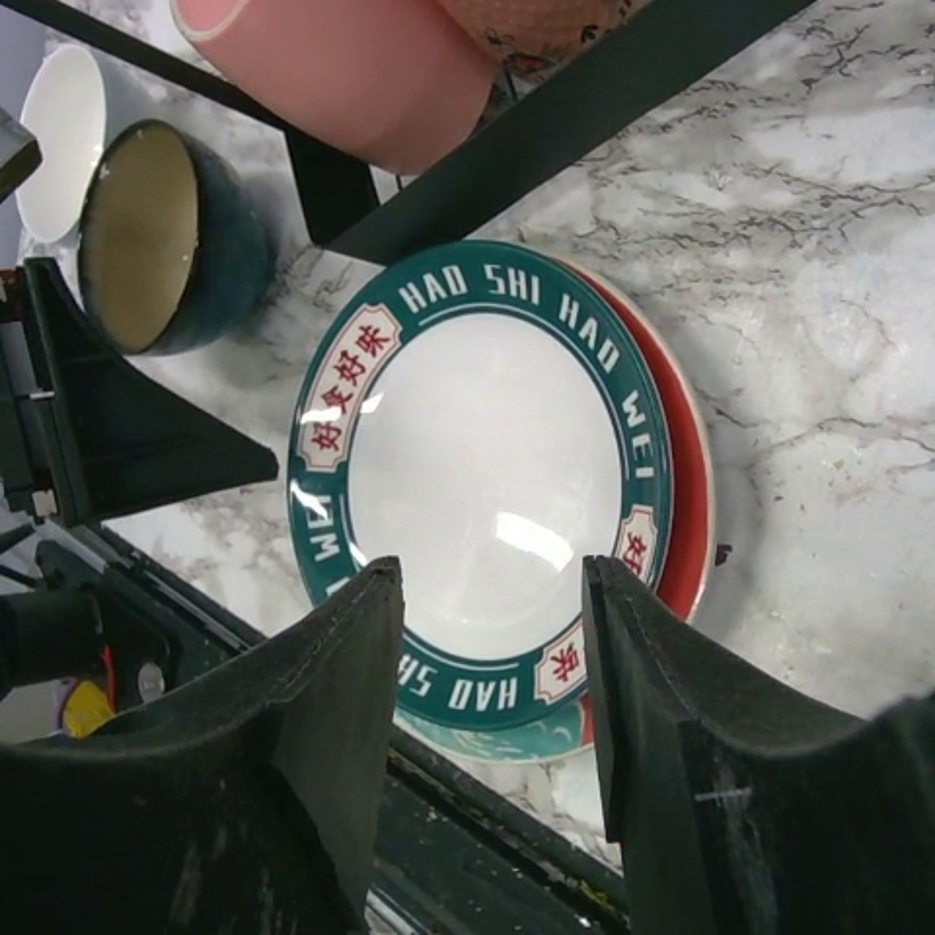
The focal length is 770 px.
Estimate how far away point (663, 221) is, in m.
0.300
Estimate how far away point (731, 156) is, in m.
0.285
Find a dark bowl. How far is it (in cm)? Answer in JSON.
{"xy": [176, 252], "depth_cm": 38.1}
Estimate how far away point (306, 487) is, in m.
0.371
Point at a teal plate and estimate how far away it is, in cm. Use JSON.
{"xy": [501, 287], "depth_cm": 31.0}
